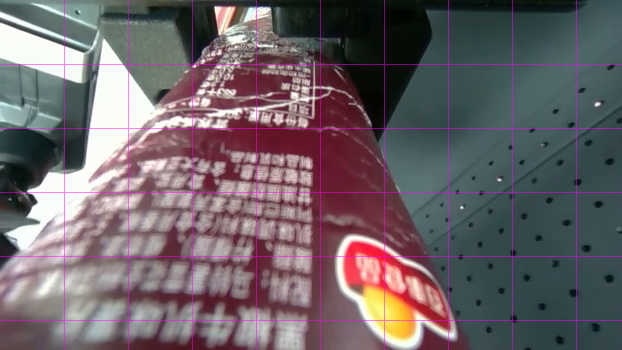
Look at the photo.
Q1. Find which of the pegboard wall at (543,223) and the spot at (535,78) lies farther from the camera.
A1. spot at (535,78)

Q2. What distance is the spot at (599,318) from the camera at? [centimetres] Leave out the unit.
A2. 21.0

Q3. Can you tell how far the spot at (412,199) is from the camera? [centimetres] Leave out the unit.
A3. 41.7

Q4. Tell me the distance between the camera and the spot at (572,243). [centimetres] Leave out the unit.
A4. 24.1

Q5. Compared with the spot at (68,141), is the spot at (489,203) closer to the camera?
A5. Yes

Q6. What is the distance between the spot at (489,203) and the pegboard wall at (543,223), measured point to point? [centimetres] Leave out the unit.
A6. 6.0

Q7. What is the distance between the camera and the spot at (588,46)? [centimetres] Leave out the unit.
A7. 28.6

